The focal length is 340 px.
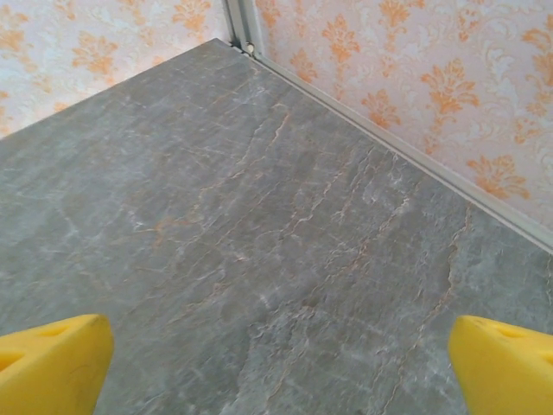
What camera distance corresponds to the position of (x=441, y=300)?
0.222 m

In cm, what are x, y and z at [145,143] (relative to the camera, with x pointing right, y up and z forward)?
(-14.5, 6.7, 36.4)

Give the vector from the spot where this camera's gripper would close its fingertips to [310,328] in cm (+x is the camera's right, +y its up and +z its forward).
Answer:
(2.0, -4.6, 12.9)

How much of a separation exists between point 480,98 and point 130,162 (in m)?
0.333

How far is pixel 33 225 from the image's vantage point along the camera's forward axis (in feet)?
1.022

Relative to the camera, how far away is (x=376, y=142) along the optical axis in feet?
1.043

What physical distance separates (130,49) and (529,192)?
49.0 centimetres

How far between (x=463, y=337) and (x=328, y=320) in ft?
0.469

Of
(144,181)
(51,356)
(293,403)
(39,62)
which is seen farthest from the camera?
(39,62)

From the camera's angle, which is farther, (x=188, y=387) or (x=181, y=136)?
(x=181, y=136)

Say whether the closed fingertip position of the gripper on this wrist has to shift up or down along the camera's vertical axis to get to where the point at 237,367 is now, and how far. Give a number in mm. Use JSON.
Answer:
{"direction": "down", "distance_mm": 68}

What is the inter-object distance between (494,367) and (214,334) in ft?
0.607

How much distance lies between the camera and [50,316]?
9.91 inches

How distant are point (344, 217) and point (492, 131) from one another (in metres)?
0.151

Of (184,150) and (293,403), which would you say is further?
(184,150)

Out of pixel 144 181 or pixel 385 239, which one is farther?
pixel 144 181

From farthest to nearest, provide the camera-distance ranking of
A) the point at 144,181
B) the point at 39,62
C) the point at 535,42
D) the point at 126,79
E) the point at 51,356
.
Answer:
the point at 126,79 > the point at 39,62 > the point at 144,181 > the point at 535,42 > the point at 51,356

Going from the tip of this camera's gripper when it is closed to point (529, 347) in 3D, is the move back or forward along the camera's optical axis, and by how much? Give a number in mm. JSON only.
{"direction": "back", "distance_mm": 22}

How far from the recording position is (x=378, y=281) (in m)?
0.235

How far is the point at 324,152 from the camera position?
1.048 ft

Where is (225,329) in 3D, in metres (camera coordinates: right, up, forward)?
(-0.037, -0.085, 0.228)

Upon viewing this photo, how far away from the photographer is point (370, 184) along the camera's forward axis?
288 millimetres

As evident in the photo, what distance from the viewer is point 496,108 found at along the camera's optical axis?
27.3 centimetres

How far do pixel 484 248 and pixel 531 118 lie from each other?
4.26 inches

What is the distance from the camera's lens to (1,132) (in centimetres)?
41.3

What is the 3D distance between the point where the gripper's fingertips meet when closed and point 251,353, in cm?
13.9

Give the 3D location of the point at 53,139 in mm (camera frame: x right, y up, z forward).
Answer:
(-266, 76, 392)
